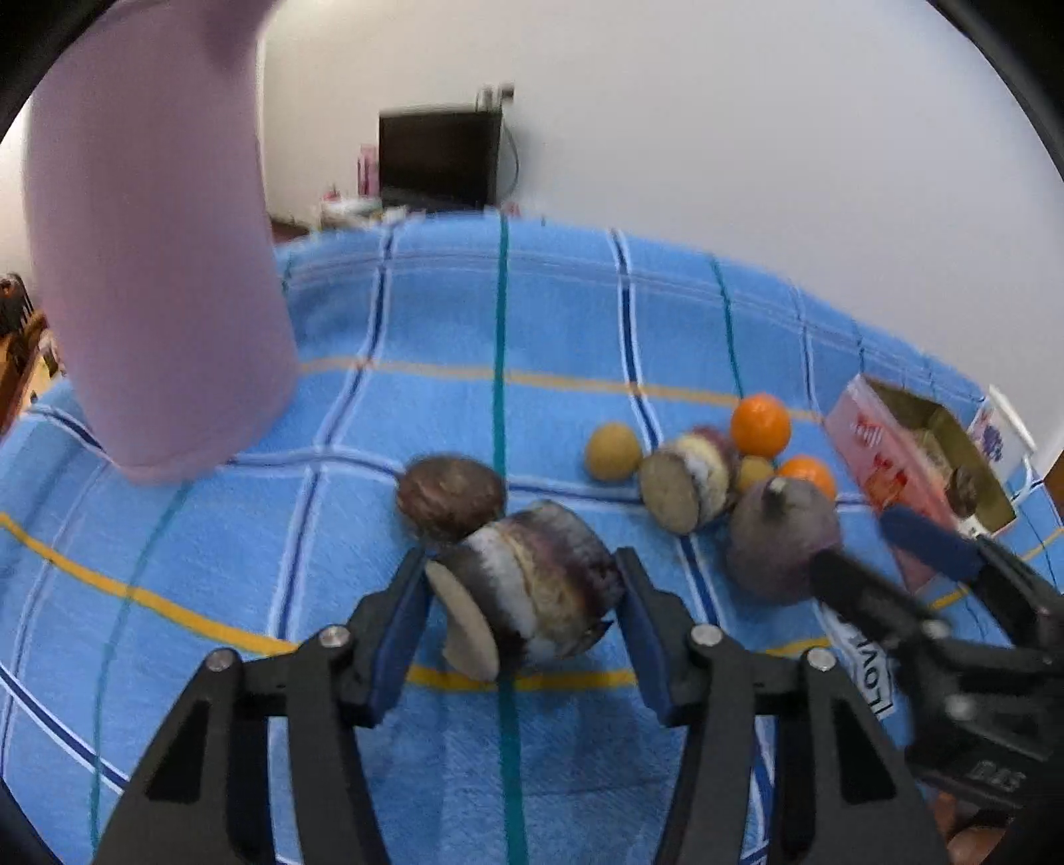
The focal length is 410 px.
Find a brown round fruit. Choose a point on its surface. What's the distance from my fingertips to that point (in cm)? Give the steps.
Where the fingertips would meet: at (519, 561), depth ≈ 13.1 cm
Brown round fruit: at (453, 496), depth ≈ 13.2 cm
Ahead = object depth - fingertip depth = 13.2 - 13.1 = 0.1 cm
Right of the fingertips ≈ -2.2 cm
Down from the fingertips ≈ -2.1 cm
Distance = √(ahead² + right² + down²) = √(0.1² + (-2.2)² + (-2.1)²) = 3.0 cm
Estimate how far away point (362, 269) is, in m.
0.232
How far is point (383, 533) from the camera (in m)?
0.142
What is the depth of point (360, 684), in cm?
6.6
